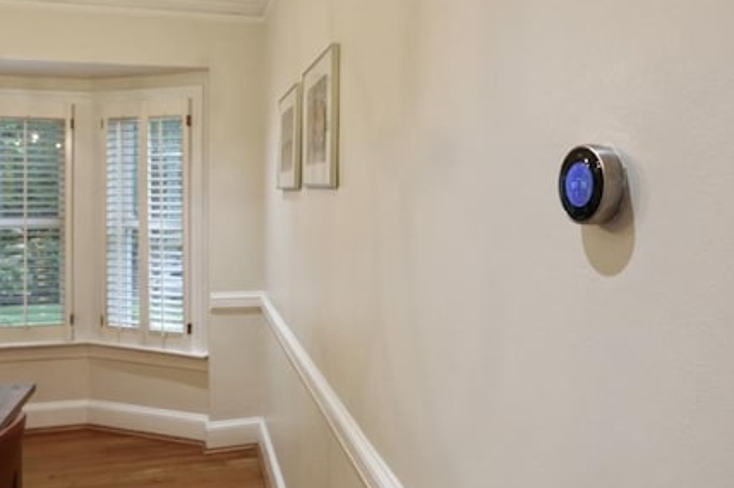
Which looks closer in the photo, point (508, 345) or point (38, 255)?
point (508, 345)

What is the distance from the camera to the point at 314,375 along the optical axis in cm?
200

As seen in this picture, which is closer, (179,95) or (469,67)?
(469,67)

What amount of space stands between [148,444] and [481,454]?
11.1 feet

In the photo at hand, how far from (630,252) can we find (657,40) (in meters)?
0.20

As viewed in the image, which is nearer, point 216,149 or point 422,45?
point 422,45

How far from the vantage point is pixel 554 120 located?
0.68 metres

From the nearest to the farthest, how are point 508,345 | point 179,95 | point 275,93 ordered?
point 508,345 → point 275,93 → point 179,95

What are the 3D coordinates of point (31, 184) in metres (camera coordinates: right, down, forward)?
(-2.12, -0.38, 3.86)

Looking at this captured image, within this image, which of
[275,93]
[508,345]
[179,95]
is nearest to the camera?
[508,345]

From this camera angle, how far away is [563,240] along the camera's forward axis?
2.19 feet

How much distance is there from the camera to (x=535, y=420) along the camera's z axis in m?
0.73

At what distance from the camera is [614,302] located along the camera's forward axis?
590 millimetres

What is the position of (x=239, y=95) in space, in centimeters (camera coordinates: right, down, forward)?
(-77, -90, 362)

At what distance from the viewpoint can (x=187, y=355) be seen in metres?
3.76

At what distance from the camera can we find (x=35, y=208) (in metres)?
3.87

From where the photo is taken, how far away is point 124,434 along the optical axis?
3.91 metres

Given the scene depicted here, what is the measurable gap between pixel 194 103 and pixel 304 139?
1791mm

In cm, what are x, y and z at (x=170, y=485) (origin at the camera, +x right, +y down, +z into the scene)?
(-104, 128, 325)

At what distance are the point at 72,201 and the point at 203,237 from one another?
0.92m

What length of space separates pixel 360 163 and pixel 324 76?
46 cm

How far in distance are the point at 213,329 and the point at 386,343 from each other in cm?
260

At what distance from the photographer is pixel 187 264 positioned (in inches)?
149
